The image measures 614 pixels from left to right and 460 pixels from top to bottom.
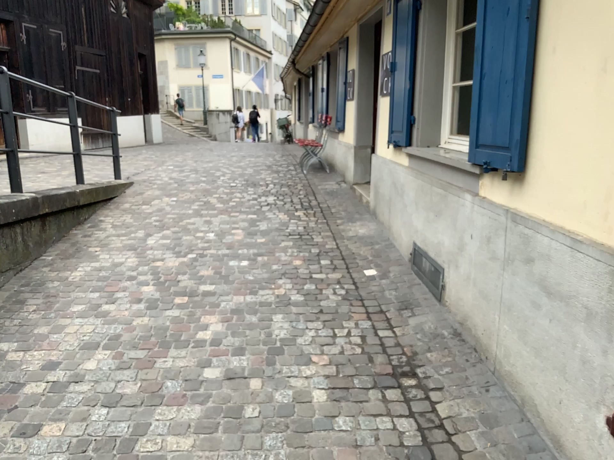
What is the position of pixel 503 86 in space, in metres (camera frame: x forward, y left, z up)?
(2.29, -0.90, 0.64)

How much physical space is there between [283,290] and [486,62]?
6.56 ft

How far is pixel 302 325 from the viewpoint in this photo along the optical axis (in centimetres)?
312

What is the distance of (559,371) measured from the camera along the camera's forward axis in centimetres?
194

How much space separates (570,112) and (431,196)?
156 centimetres

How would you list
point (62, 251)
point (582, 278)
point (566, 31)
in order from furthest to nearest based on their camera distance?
point (62, 251) > point (566, 31) > point (582, 278)

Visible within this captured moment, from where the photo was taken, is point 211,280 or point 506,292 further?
point 211,280

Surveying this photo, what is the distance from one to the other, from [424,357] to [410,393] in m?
0.34

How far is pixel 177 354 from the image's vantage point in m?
2.79

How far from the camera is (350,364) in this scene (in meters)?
2.70

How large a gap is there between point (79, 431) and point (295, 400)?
0.94m

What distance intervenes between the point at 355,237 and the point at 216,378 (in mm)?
2591

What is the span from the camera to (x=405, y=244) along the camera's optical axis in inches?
163

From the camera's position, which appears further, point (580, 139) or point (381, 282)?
point (381, 282)

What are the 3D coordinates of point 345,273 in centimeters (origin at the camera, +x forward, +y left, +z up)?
(398, -34, -33)

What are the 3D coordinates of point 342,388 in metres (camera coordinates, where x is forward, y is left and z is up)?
(2.49, -0.20, -0.77)

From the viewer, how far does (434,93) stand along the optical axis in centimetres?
390

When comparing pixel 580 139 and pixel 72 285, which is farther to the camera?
pixel 72 285

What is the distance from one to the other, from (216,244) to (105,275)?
1056 mm

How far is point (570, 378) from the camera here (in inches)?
73.4

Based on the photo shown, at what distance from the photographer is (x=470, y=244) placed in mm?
2764

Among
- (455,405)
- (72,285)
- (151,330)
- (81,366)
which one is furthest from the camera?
(72,285)

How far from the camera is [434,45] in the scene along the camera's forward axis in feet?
12.6
